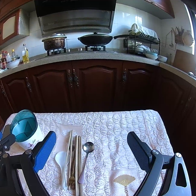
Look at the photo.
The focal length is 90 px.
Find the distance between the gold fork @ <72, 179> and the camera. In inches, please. The depth is 7.4 inches.
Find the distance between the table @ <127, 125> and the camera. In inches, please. The depth is 14.6 inches.
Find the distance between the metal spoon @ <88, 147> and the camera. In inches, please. The depth is 12.0 inches.
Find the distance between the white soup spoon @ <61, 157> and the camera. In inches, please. The depth is 10.2 inches.
